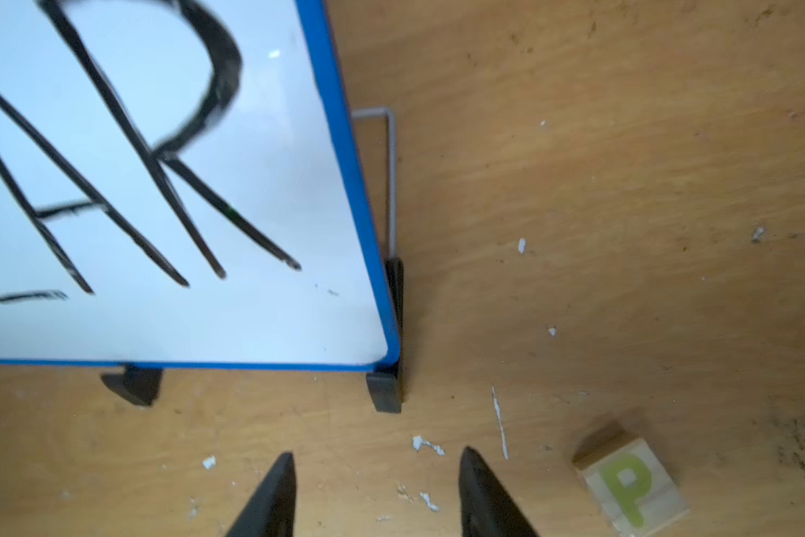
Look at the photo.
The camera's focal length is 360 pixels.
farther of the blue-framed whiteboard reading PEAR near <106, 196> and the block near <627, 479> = the block
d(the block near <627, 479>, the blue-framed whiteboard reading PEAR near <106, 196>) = 24 centimetres
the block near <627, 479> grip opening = 3 centimetres
